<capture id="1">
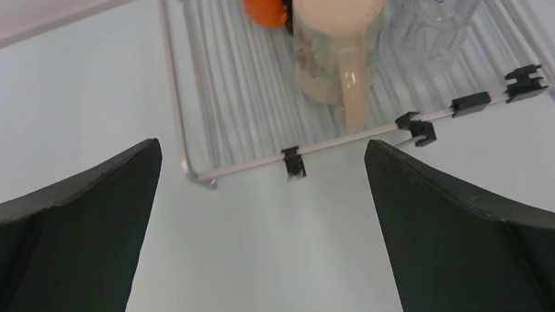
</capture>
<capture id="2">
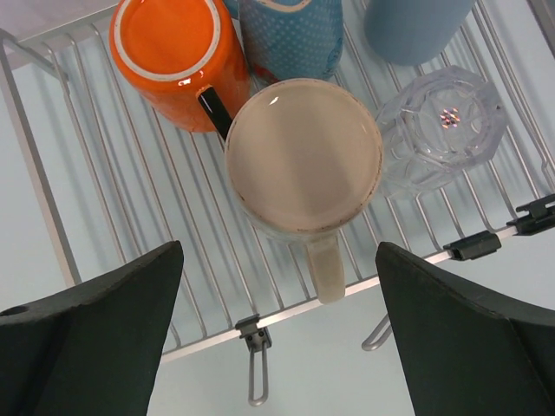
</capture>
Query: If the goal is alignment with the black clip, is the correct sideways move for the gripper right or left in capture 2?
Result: right
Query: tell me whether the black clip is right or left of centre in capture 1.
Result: right
